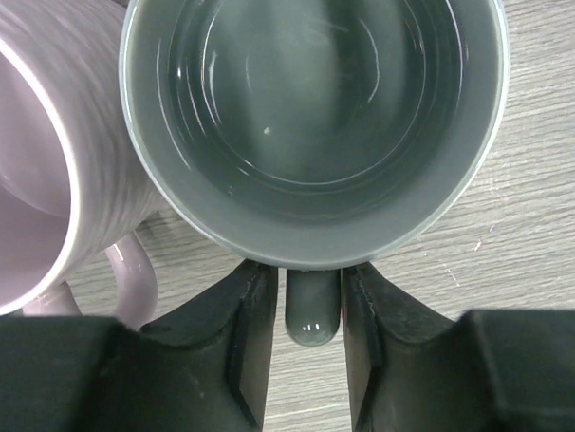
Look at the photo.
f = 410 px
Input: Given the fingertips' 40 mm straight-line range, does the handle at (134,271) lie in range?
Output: no
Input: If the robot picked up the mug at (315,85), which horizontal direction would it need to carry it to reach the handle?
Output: left
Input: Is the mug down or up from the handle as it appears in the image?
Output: up
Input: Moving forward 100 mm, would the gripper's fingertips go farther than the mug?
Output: yes
